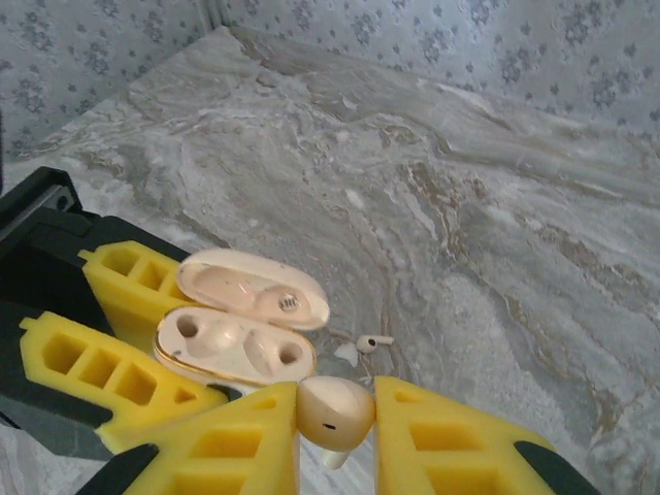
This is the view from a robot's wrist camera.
How wide is the earbud @ (335, 410) from the gripper's point of view (cm)?
Answer: 1.8
Please tell me the depth of the earbud @ (335, 410) as seen from the camera. (Unit: cm)
Answer: 8.1
